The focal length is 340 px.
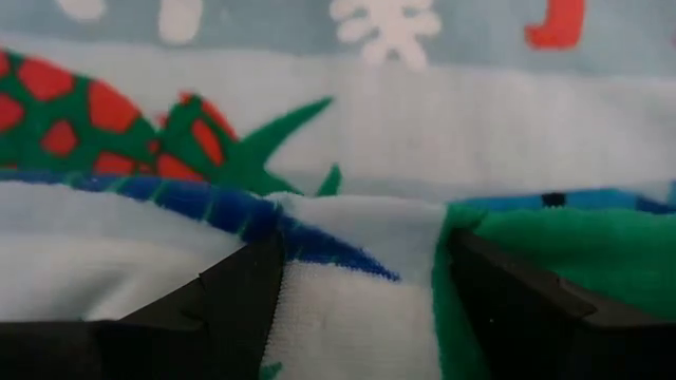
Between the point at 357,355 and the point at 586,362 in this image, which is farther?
the point at 357,355

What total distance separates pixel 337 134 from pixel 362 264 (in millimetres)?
40

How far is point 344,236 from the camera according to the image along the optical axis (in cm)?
10.0

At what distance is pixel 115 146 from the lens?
105mm

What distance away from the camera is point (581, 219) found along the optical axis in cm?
9.8

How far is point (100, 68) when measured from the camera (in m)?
0.108

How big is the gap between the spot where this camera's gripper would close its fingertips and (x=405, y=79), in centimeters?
5.6

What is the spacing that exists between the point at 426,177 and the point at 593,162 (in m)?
0.054

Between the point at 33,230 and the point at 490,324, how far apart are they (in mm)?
130

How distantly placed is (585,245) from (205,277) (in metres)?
0.102

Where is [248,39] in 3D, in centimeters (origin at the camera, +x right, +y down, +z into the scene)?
(-2.9, -5.0, 11.1)

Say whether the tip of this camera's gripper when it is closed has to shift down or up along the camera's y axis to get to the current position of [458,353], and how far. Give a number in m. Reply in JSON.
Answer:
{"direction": "down", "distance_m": 0.026}

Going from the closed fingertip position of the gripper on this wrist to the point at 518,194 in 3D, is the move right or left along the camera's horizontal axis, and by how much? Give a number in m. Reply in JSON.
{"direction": "right", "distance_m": 0.045}

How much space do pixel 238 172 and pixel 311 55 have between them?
0.045 m

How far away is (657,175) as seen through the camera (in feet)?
0.350

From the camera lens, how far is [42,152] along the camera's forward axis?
0.104 m

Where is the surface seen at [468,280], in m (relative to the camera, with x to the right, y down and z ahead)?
(0.035, 0.024, 0.092)

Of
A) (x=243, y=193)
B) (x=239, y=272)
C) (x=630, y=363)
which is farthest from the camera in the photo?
(x=243, y=193)

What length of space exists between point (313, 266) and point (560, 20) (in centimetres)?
11.6

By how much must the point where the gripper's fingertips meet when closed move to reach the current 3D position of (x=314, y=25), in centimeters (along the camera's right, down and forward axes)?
(-1.9, -7.3, 0.4)

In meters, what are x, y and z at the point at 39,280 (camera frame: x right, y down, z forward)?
(-0.085, 0.025, 0.096)

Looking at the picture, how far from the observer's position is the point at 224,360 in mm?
63

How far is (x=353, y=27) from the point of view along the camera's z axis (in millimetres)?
114

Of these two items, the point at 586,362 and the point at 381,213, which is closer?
the point at 586,362

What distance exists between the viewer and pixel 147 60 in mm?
109

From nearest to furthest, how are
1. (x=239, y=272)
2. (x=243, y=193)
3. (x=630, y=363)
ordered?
(x=630, y=363)
(x=239, y=272)
(x=243, y=193)
